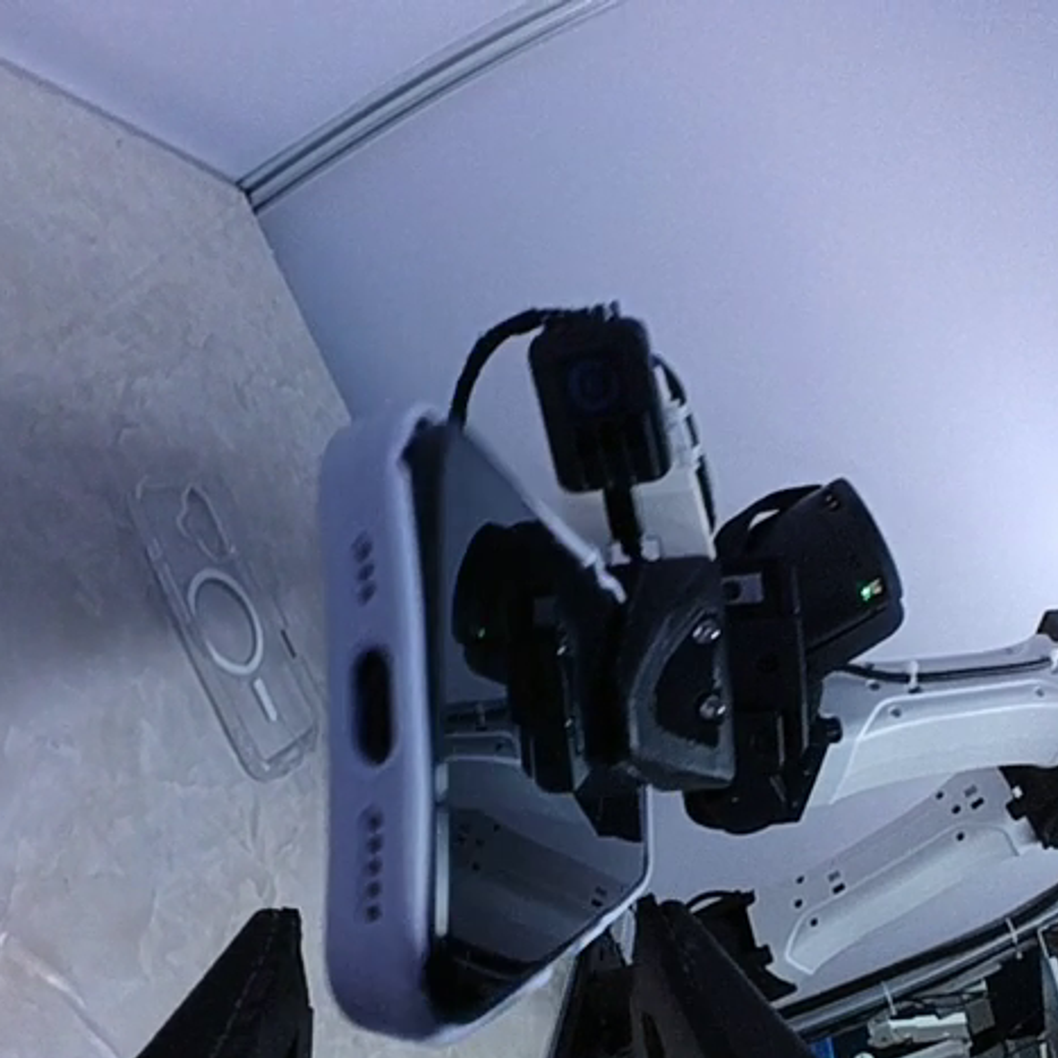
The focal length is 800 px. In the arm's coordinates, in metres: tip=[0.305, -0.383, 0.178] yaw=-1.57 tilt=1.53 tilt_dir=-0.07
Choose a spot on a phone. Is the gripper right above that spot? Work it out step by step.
Phone: pixel (470, 877)
Where the gripper would land: (469, 941)
Error right in the image ≈ -0.017 m
Error up in the image ≈ -0.004 m
Image right, in the arm's axes = (cos(yaw), sin(yaw)) = (cos(-1.57), sin(-1.57)) = (0.001, -1.000)
Image up, in the arm's axes = (-sin(yaw), cos(yaw)) = (1.000, 0.001)
Move = error right * image right + error up * image up = -0.017 * (0.001, -1.000) + (-0.004) * (1.000, 0.001) = (-0.004, 0.017) m
New position = tip + move = (0.305, -0.383) + (-0.004, 0.017) = (0.301, -0.366) m
Distance to move = sqrt((-0.004)^2 + 0.017^2) = 0.017 m
Lined up (within 0.02 m)? 0.017 < 0.02, so yes
